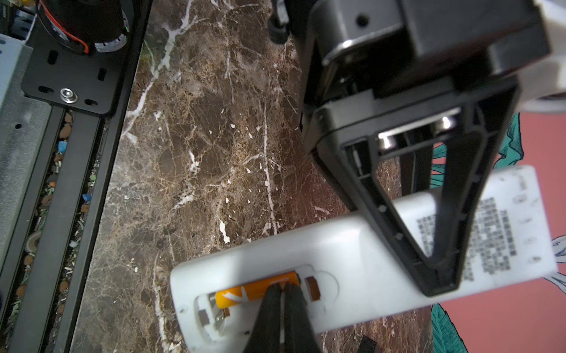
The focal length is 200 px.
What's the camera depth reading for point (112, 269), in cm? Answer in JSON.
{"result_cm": 21.9}
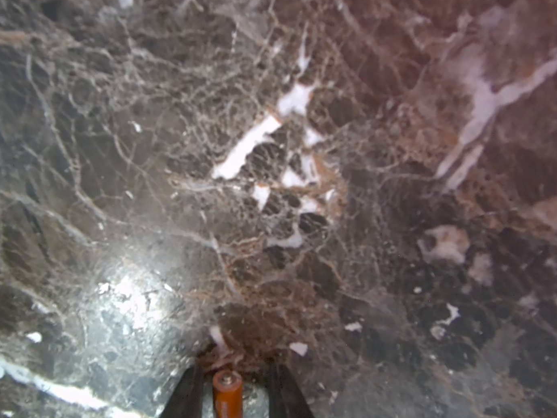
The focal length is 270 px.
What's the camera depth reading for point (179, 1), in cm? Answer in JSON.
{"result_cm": 8.2}
